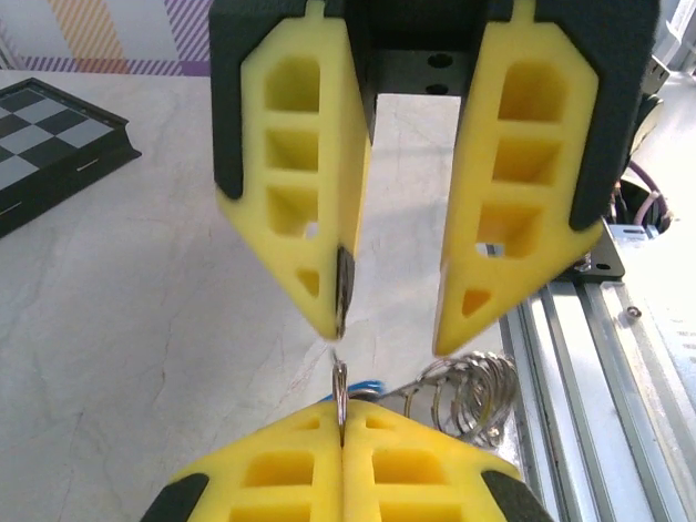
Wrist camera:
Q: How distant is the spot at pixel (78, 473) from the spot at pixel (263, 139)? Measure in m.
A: 0.268 meters
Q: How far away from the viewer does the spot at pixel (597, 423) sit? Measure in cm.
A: 27.6 centimeters
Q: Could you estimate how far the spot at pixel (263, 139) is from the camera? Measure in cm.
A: 8.5 centimeters
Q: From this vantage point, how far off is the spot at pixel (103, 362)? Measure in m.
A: 0.302 meters
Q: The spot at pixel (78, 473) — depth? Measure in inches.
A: 10.0 inches
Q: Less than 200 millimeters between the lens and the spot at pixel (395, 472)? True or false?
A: True
